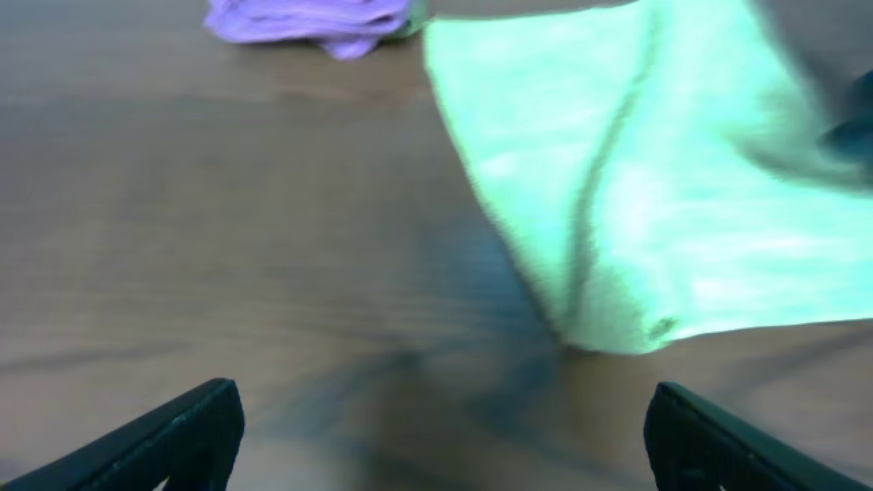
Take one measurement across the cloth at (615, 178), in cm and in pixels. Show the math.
True span ≈ 24.5 cm
Opposite edges: (475, 191), (837, 159)
Span in pixels = √((837 − 475)² + (191 − 159)²) = 363 px
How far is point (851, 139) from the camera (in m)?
0.291
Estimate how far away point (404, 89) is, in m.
0.320
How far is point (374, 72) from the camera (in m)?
0.328
